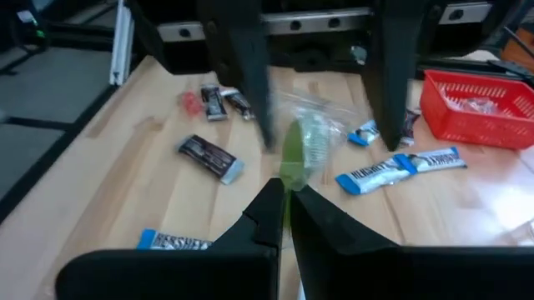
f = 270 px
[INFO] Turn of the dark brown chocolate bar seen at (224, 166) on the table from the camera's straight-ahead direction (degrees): 60
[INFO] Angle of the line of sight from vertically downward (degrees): 48
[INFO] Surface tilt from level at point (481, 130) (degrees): 83
